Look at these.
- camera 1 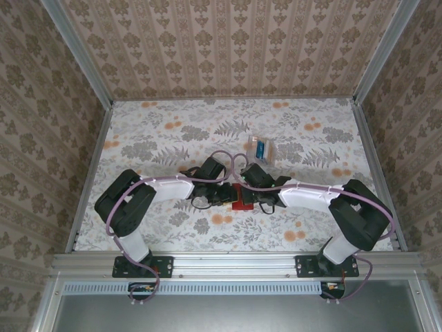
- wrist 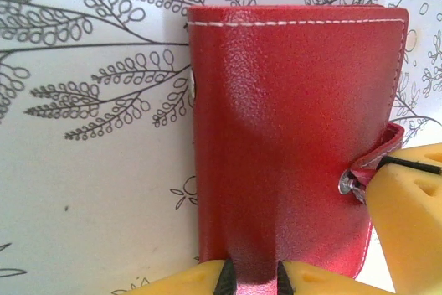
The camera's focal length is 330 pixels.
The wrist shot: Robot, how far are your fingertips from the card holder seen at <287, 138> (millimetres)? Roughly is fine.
about 40mm
